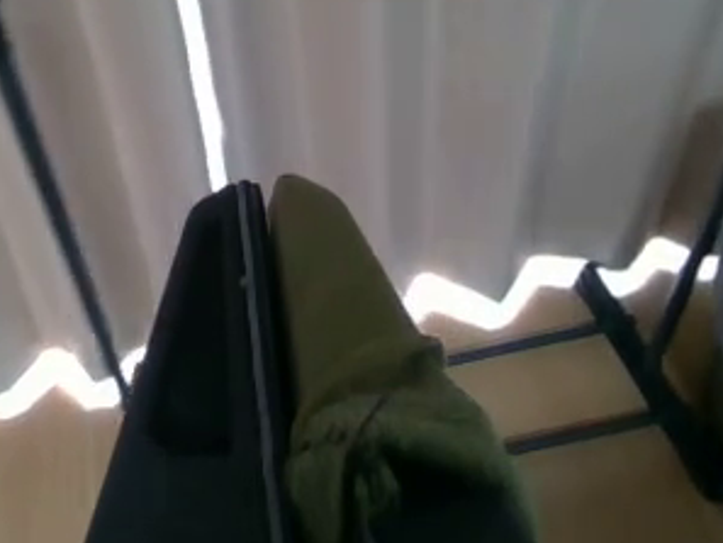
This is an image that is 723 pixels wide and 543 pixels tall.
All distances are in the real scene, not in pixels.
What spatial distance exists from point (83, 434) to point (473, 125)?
72.7cm

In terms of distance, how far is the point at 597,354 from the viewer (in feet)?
4.211

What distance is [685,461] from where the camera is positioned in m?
1.173

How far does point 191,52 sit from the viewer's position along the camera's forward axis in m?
0.816

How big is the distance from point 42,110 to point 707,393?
0.938 meters

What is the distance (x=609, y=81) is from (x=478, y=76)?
0.613ft

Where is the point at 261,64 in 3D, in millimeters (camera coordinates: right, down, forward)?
(-114, -233, 879)

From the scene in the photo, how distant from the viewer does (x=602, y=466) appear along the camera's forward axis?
3.847 ft

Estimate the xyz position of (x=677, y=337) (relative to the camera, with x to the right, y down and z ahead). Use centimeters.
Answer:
(44.2, 9.3, 125.3)

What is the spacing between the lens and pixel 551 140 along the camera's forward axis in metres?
1.131

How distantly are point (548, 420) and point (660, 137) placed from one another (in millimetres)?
419

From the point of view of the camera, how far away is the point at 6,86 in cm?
58.9

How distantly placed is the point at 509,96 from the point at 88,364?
0.709m

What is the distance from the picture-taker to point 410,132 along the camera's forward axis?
102.8cm

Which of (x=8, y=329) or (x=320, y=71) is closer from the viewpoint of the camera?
(x=320, y=71)

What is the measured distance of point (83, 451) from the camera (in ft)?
3.814

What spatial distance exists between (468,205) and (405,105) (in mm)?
224

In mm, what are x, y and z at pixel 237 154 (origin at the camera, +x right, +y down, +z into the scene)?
(-151, -141, 942)

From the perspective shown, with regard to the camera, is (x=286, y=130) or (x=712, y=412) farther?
(x=712, y=412)

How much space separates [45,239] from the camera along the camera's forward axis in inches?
37.70
